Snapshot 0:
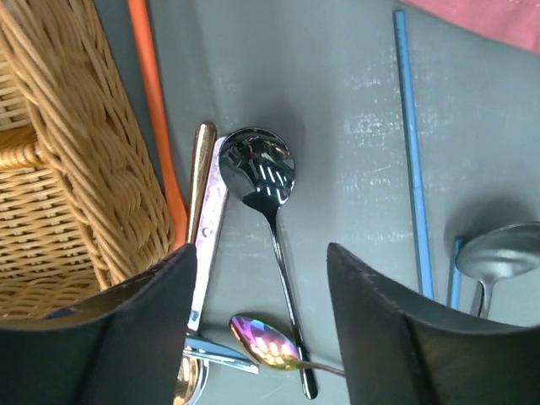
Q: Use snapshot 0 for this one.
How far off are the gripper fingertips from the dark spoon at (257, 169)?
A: About 4 cm from the dark spoon at (257, 169).
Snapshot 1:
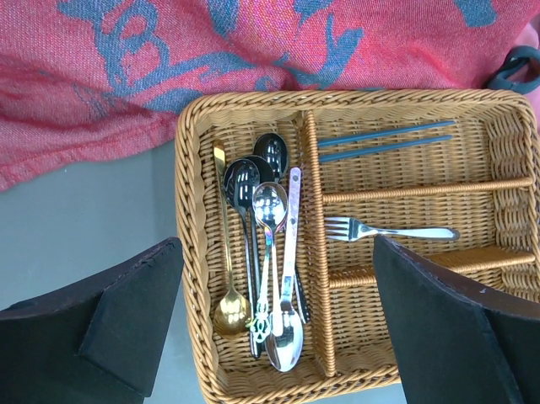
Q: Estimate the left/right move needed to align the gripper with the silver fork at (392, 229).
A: 14 cm right.
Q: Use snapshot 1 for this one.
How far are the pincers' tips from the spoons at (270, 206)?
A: That's about 18 cm.
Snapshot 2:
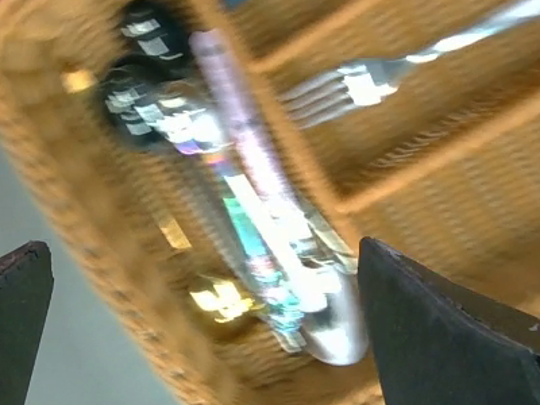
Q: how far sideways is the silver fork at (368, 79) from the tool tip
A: Something like 9 cm right.
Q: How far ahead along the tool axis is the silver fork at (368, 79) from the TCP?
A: I'd say 16 cm.
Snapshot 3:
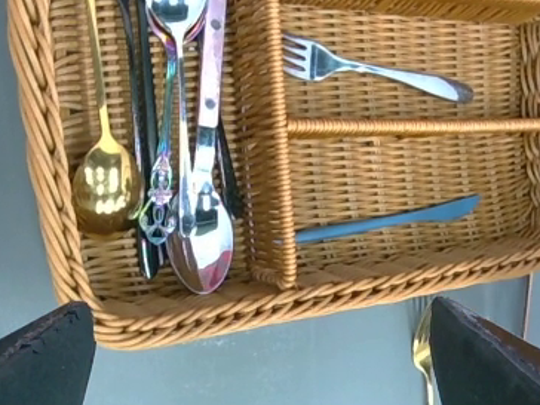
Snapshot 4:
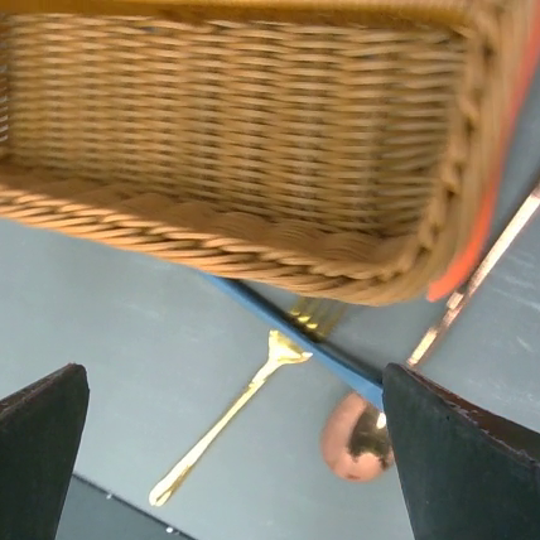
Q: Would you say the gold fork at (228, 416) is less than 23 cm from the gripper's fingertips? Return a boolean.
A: true
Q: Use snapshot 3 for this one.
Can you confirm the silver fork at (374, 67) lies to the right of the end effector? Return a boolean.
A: true
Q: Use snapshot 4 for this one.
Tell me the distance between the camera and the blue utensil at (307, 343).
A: Its depth is about 26 cm.
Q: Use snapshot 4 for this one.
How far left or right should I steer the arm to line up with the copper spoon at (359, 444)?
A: Probably 6 cm right.
